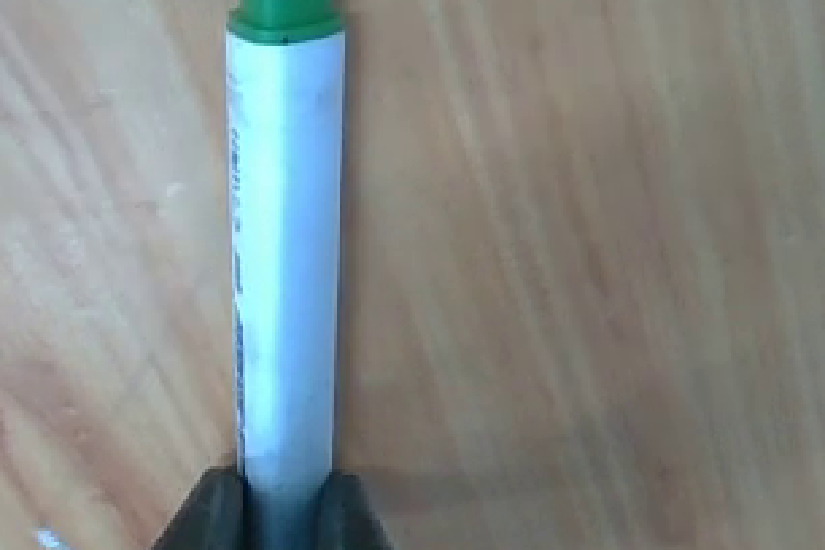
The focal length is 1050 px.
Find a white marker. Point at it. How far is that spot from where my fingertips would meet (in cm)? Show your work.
Where the fingertips would meet: at (286, 501), depth ≈ 14.9 cm
White marker: at (289, 31), depth ≈ 11.4 cm
Forward = object depth − fingertip depth = 11.4 − 14.9 = -3.5 cm
Right of the fingertips ≈ 0.2 cm
Down from the fingertips ≈ -5.5 cm
Distance = √(forward² + right² + down²) = √((-3.5)² + 0.2² + (-5.5)²) = 6.5 cm
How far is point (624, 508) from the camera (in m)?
0.150
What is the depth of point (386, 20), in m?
0.119
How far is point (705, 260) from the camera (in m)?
0.131
